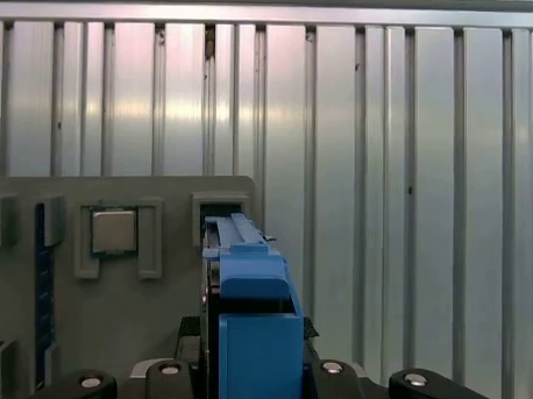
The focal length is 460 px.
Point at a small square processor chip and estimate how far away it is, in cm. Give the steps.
Pixel: (113, 230)
Edge pixels: (114, 208), (114, 254)
Size in pixels = 254 - 208 = 46 px
Real size ~ 3.4 cm
Depth = focal length * real size / size in pixels = 460 * 3.4 / 46 = 34.0 cm
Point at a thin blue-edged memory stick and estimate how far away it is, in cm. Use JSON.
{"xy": [43, 283], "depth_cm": 33.4}
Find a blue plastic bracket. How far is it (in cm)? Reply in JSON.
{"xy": [255, 341], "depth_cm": 11.6}
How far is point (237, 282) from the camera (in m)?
0.12
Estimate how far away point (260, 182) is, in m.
0.37
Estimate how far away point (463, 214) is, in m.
0.37
